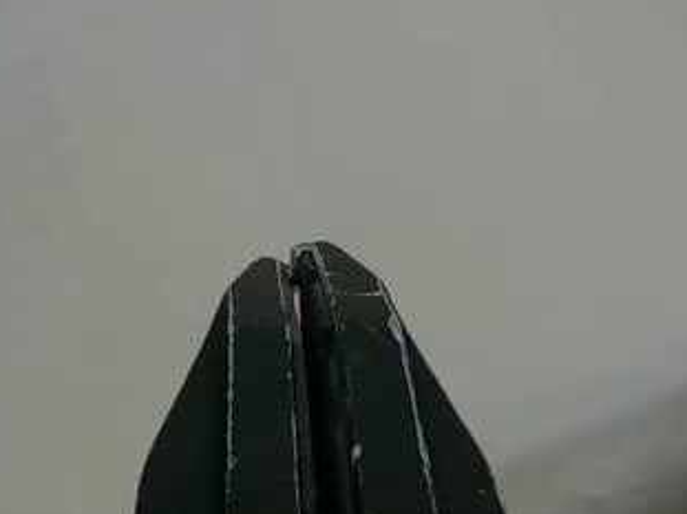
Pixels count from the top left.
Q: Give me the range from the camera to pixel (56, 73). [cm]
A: Roughly 43.9 centimeters
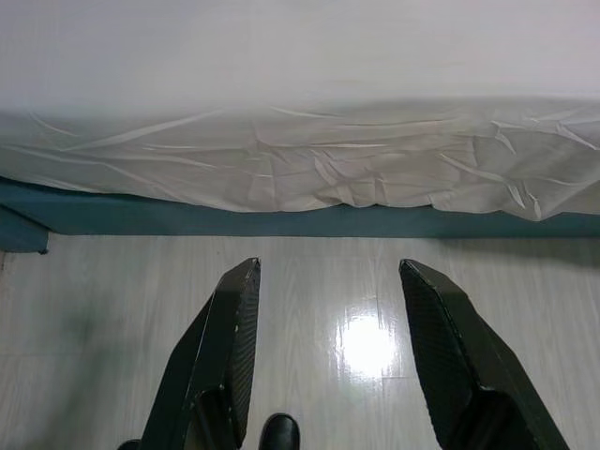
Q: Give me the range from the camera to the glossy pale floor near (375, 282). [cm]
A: Roughly 77.2 centimeters
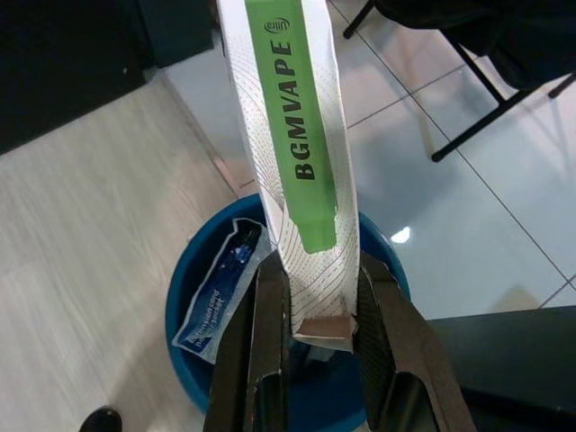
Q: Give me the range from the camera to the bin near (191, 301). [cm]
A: Roughly 45.0 centimeters
